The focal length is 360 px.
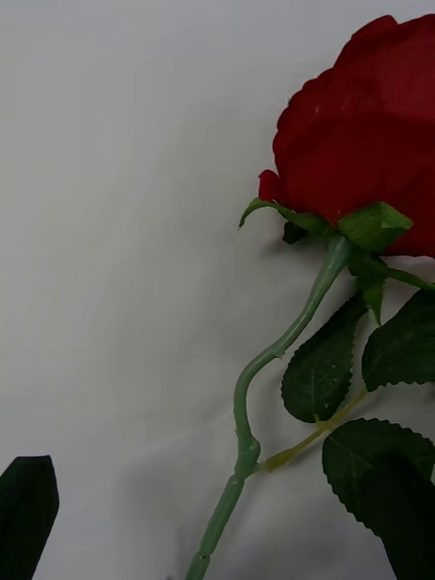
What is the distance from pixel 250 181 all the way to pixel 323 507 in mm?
140

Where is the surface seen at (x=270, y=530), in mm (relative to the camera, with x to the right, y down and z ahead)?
(21, 94, 137)

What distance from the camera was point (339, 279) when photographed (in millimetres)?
152

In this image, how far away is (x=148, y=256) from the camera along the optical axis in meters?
0.16

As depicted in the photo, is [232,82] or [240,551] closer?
[240,551]

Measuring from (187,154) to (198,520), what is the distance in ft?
0.52

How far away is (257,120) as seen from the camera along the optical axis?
0.556 ft

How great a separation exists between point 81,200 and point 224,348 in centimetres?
9.8

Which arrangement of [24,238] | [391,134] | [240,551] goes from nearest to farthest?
[391,134], [240,551], [24,238]

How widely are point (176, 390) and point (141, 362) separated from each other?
0.02 m

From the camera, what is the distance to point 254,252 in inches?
6.22

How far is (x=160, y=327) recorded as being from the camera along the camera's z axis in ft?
0.51

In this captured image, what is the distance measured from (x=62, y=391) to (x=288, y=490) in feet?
0.34

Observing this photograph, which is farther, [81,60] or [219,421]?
[81,60]

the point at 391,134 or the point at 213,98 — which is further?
the point at 213,98

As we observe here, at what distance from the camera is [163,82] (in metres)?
0.18

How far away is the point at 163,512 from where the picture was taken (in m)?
0.14

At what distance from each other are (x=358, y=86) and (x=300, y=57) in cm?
9.7

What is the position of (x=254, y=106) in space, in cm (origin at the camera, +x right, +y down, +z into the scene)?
(1.9, -8.9, 17.1)

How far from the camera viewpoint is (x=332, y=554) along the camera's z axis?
0.440 ft

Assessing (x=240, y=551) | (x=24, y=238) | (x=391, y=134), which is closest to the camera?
(x=391, y=134)

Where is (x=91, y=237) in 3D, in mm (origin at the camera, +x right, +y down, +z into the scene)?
(-58, -24, 166)

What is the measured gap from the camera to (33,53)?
0.615 feet
